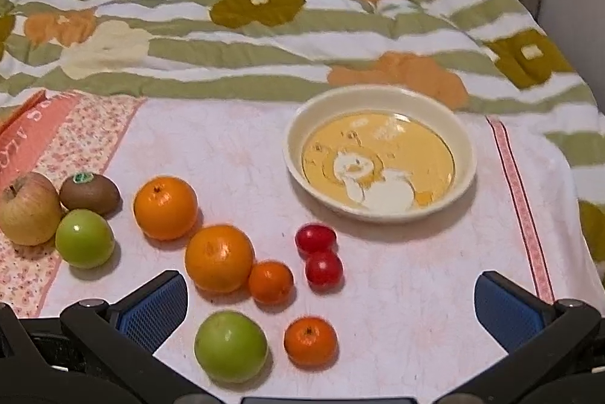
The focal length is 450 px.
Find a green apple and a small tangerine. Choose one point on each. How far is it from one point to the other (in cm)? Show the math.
Green apple: at (84, 237), depth ≈ 35.1 cm
Small tangerine: at (269, 280), depth ≈ 34.4 cm
Offset across the image ≈ 16.9 cm
Depth offset = 35.1 - 34.4 = 0.7 cm
Distance = √(offset across the image² + depth offset²) = √(16.9² + 0.7²) = 16.9 cm
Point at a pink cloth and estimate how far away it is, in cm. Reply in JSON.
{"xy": [224, 133], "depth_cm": 51.2}
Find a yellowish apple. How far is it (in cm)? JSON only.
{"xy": [28, 208], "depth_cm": 35.5}
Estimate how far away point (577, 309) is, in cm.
8.4
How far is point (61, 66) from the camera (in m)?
0.946
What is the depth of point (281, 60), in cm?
94.4
